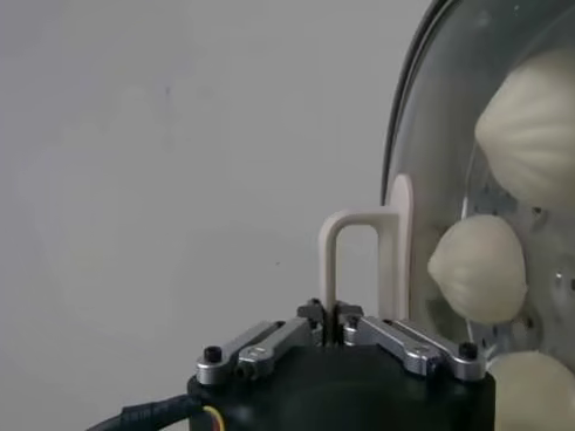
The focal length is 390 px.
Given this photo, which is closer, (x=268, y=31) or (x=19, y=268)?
(x=268, y=31)

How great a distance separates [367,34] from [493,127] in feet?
1.161

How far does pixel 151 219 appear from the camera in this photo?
0.519 m

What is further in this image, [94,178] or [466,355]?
[94,178]

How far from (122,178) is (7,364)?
12.47 inches

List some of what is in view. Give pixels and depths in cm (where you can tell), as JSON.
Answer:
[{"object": "buns", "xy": [562, 123], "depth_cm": 15.6}, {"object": "glass lid", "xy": [445, 70]}]

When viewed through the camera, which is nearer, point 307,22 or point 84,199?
point 307,22

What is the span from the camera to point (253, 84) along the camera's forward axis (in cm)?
49.0

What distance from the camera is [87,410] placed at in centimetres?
56.5

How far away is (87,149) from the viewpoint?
51.0 cm

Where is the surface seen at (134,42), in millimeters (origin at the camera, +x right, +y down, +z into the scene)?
(-190, -214, 488)

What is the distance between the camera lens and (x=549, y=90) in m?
0.160

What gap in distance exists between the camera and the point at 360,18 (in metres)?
0.476

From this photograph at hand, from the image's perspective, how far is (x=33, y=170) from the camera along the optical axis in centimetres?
51.7

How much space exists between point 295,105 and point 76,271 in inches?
14.51

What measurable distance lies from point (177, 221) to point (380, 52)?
34.1 cm

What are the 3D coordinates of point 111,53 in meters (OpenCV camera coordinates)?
(-0.218, -0.202, 0.491)

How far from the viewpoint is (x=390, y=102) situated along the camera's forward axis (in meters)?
0.490
